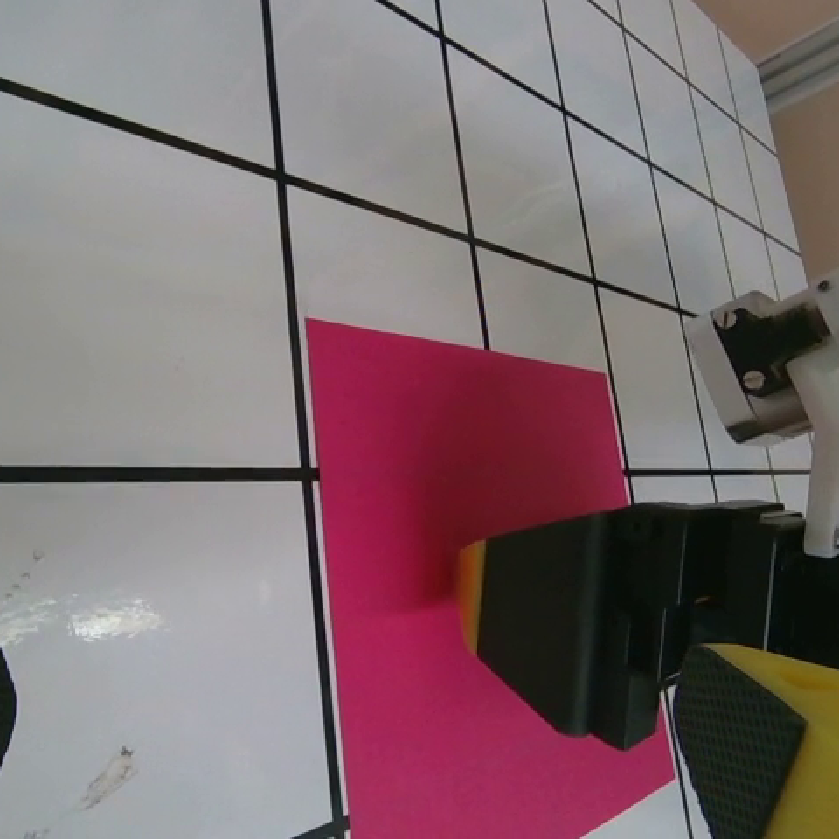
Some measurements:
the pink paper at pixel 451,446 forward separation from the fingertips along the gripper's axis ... 15.9 centimetres
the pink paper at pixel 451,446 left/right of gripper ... right
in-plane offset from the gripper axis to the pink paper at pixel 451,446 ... 4.1 centimetres to the right; 5.0 centimetres down
